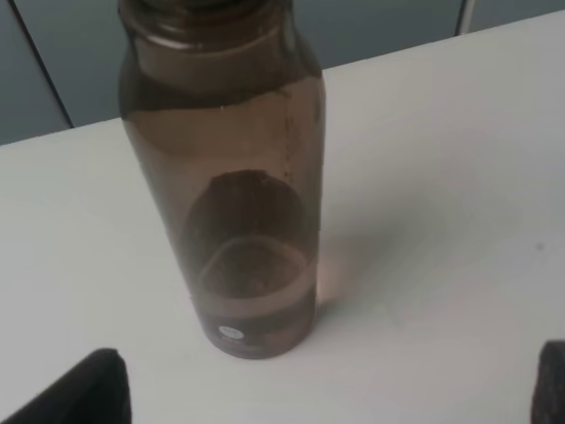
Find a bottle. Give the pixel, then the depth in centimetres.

(234, 174), 19.0 centimetres

